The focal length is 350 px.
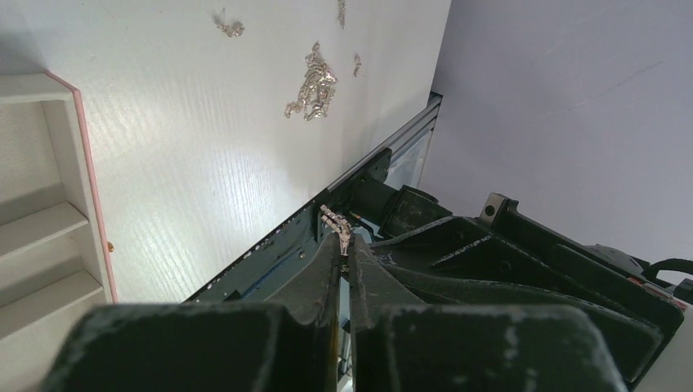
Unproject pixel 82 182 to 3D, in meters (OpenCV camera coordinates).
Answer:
(-0.142, -0.008, 0.186)

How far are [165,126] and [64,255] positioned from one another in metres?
0.102

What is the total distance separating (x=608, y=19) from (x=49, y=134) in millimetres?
669

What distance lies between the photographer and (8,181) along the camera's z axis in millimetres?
179

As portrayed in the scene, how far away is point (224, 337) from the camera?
3.2 centimetres

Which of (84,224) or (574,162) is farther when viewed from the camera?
(574,162)

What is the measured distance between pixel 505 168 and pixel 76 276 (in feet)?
2.353

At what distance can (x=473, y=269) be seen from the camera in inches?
6.77

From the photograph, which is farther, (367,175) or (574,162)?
(574,162)

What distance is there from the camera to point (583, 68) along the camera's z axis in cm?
55.7

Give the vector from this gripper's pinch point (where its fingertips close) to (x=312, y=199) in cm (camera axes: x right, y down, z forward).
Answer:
(-4.6, -1.5, 31.6)

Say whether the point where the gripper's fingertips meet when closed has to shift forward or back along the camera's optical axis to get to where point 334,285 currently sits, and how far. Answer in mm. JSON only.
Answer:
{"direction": "back", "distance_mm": 60}

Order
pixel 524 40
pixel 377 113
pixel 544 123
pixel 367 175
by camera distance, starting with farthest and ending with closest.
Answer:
pixel 544 123, pixel 524 40, pixel 367 175, pixel 377 113

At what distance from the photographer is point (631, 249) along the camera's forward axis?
2.177ft

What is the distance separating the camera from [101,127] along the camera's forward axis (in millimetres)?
208

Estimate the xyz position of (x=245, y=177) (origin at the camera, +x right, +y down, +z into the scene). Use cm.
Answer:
(-9.8, -1.9, 33.5)

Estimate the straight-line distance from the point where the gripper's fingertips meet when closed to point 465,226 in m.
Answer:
0.076

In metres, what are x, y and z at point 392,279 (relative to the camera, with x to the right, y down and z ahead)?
(0.012, 0.022, 0.093)

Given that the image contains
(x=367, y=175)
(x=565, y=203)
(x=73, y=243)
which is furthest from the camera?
(x=565, y=203)

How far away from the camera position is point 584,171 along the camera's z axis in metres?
0.639

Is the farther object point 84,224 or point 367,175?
point 367,175

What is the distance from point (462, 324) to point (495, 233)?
16.3 centimetres

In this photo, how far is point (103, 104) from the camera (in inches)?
8.03

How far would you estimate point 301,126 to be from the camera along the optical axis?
374 millimetres

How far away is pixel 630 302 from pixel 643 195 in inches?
24.05

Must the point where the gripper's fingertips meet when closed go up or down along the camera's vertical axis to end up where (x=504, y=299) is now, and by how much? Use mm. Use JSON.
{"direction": "down", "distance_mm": 25}

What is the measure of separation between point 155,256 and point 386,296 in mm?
265
